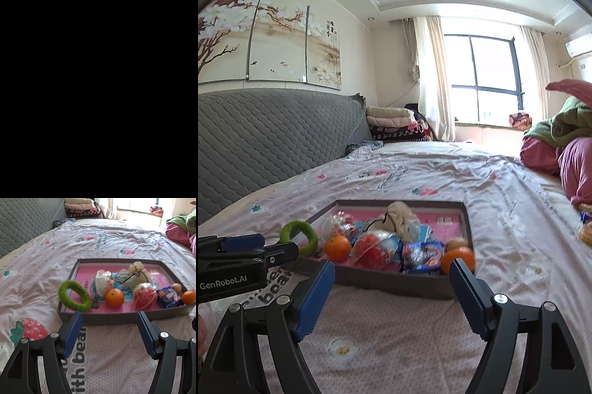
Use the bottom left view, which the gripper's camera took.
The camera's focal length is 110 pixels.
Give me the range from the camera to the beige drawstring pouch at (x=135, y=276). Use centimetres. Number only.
25.7

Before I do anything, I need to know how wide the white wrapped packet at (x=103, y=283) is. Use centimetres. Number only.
4.3

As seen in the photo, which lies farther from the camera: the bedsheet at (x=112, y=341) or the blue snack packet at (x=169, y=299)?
blue snack packet

